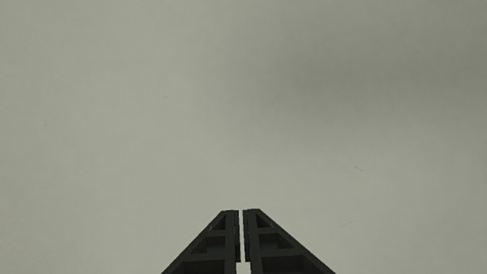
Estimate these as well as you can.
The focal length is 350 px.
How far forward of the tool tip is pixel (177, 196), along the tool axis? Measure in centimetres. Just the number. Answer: 9.3
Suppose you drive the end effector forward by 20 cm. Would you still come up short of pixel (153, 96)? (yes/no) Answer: No
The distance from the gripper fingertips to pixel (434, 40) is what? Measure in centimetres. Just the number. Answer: 13.5
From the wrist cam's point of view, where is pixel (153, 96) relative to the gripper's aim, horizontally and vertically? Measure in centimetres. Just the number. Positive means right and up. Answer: -4.4, +1.1
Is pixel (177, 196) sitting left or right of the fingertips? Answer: left
